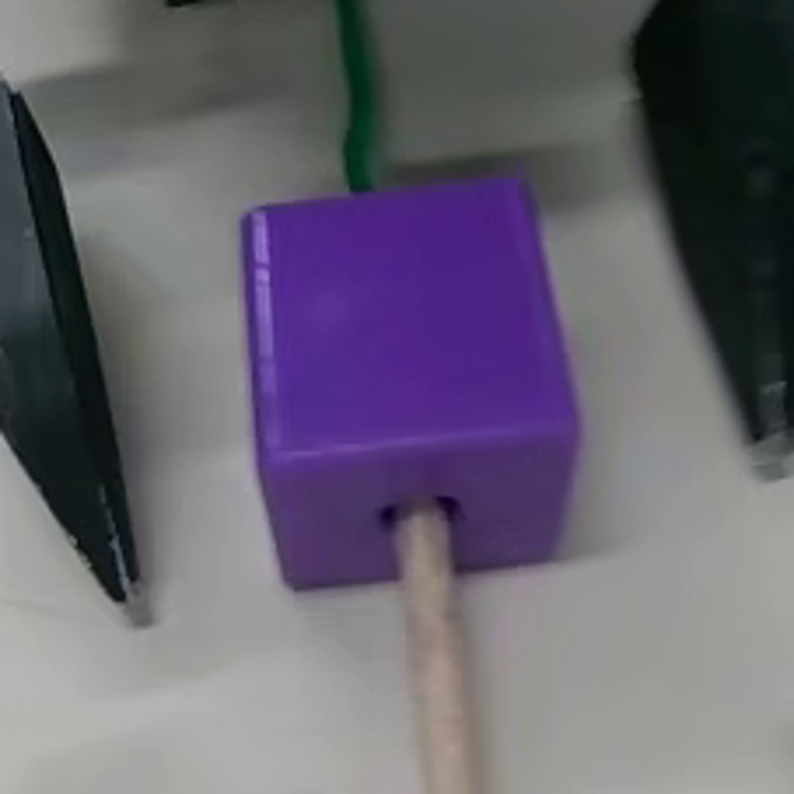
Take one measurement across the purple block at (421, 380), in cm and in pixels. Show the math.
Real size ~ 2.8 cm
Opposite edges: (252, 401), (564, 363)
Apparent size = sqrt((564 - 252)**2 + (401 - 363)**2) = 314 px
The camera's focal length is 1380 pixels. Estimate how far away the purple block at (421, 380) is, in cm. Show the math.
Depth = focal length * real size / apparent size = 1380 * 2.8 / 314 = 12.3 cm
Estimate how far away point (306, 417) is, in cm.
12.3
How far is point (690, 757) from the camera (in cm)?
12.5
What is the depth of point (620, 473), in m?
0.14
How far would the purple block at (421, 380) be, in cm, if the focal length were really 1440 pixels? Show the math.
Depth = focal length * real size / apparent size = 1440 * 2.8 / 314 = 12.8 cm
